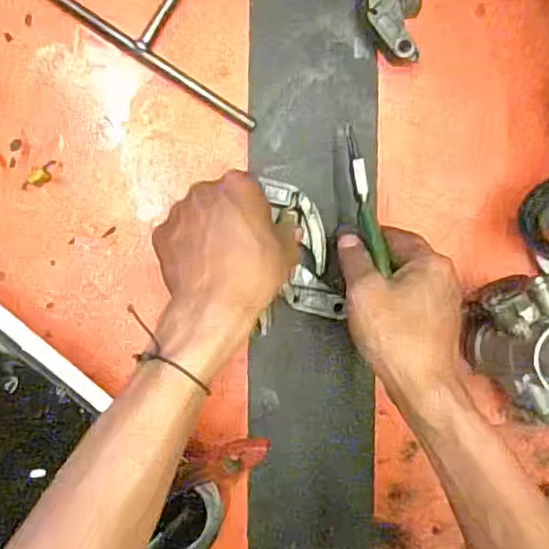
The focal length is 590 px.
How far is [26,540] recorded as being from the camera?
0.841ft

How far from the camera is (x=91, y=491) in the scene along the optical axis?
26.7 cm

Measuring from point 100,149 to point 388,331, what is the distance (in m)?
0.25

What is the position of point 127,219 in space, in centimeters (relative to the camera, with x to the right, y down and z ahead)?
(-11.3, -4.2, 44.4)

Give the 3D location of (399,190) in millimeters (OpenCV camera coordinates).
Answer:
(94, -64, 462)

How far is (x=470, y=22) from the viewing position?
0.47 metres

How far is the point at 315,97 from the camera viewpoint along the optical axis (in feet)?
1.49

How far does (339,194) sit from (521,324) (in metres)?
0.15

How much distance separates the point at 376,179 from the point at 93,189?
8.43 inches

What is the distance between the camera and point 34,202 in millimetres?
433

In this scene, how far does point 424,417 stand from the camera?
0.32 m

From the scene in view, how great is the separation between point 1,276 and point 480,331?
0.35 m

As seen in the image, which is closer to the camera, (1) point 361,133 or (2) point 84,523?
(2) point 84,523

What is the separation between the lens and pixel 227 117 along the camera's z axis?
1.456 ft

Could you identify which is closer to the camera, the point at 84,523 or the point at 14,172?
the point at 84,523

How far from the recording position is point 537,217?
1.417 feet

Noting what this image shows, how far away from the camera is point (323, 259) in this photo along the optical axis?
428 millimetres

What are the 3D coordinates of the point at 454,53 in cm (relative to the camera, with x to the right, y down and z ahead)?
(13.5, -16.8, 46.6)

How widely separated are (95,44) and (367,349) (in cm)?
29.8

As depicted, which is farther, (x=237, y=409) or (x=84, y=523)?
(x=237, y=409)

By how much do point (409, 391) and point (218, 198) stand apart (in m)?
0.15
